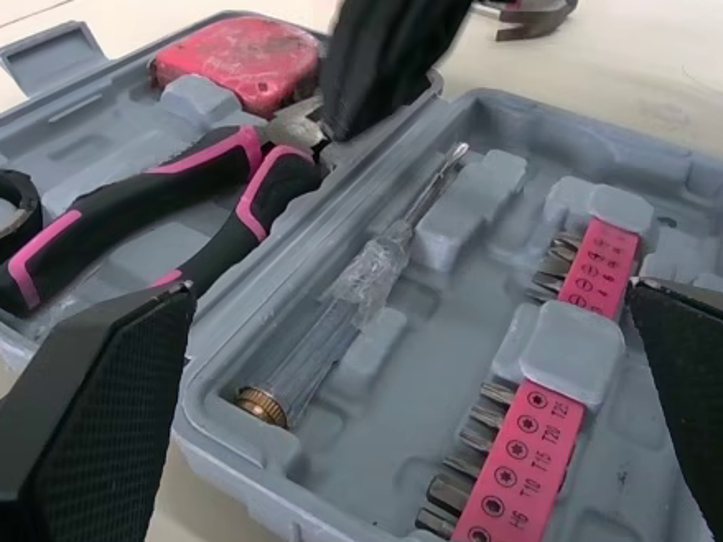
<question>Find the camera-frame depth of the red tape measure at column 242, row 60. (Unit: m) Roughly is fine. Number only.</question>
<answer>0.28</answer>
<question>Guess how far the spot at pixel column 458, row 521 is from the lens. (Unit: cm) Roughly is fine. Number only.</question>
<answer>14</answer>
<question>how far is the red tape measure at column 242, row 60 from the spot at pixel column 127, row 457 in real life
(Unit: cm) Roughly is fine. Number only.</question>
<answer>23</answer>
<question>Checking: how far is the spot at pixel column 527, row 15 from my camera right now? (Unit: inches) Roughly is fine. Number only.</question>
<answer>14</answer>
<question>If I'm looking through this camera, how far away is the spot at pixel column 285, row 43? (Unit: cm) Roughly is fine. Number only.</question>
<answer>29</answer>
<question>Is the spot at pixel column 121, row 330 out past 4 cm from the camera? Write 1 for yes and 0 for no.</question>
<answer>1</answer>
